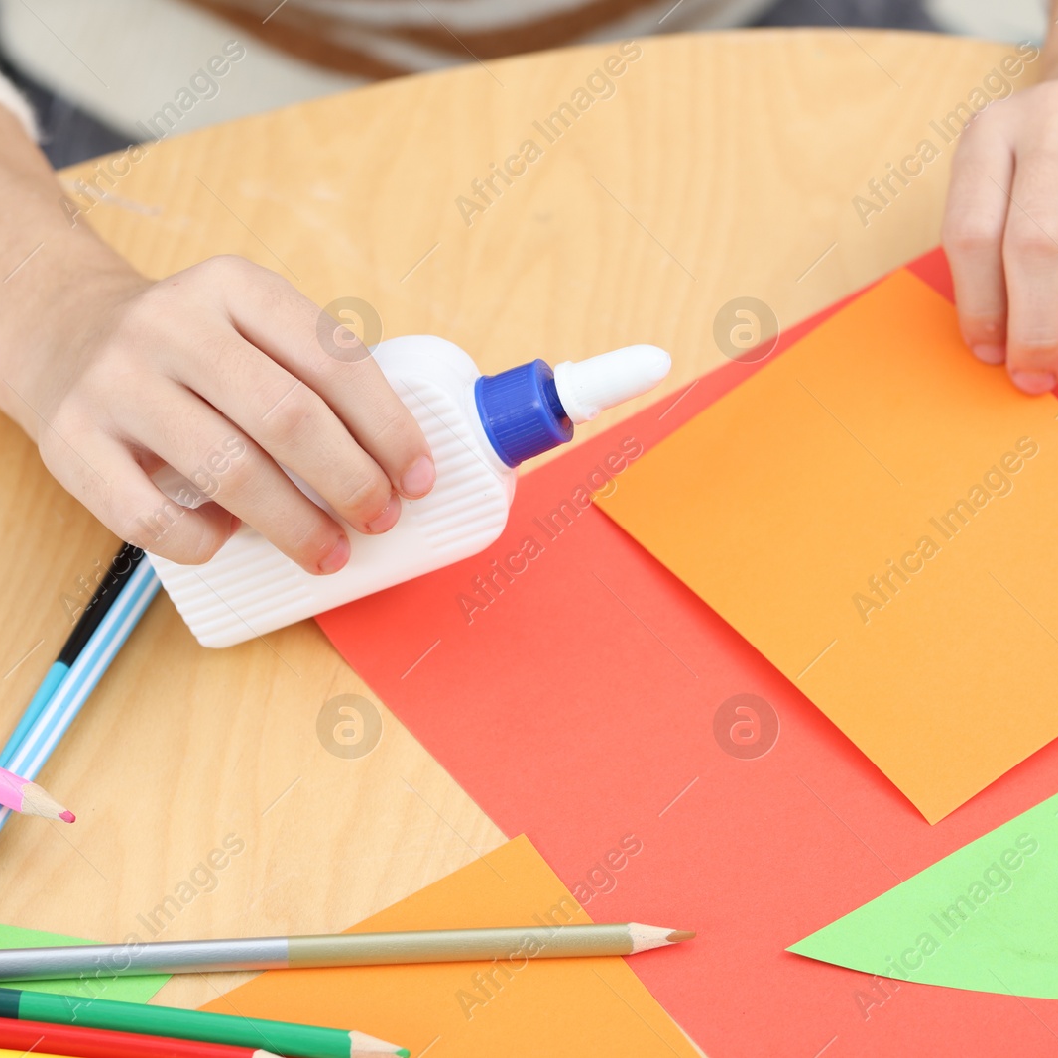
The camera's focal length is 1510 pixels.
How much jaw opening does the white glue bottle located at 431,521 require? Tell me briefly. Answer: 2 in, roughly.
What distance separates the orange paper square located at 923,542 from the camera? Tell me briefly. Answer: I'd say 15 in.
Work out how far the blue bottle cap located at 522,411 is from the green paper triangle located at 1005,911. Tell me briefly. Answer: I'd say 6 in.
